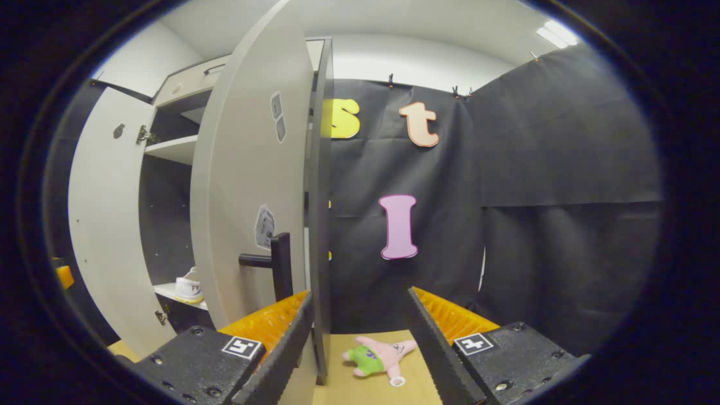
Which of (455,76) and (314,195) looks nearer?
(314,195)

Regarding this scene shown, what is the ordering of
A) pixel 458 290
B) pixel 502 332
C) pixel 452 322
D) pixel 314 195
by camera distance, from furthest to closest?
pixel 458 290, pixel 314 195, pixel 452 322, pixel 502 332

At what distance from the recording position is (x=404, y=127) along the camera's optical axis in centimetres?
97.4

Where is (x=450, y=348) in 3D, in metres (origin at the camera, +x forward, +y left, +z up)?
(0.063, -0.041, -0.072)

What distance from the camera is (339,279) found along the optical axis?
88.1 centimetres

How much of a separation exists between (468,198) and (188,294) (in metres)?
1.19

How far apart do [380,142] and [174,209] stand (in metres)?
0.93

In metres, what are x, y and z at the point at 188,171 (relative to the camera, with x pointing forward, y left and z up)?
(0.556, 0.622, 0.141)

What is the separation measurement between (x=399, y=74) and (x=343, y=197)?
92.6 centimetres

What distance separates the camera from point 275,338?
7.6cm

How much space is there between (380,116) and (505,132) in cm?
63.6

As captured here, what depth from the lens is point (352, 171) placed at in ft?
3.08

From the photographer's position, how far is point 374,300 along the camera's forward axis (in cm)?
88.6

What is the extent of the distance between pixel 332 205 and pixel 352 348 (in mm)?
715

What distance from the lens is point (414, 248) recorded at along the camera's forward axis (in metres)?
0.92

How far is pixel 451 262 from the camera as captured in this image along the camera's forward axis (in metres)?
0.93

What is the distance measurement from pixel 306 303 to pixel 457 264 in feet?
3.27

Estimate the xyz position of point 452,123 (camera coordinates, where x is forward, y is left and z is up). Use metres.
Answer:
(0.984, -0.510, 0.498)

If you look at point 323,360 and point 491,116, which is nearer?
point 323,360

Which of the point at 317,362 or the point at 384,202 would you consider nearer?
the point at 317,362

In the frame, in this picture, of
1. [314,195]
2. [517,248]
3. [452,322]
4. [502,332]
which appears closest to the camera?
[502,332]

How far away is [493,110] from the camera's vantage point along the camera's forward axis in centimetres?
80.0

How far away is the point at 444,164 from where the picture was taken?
3.152 feet
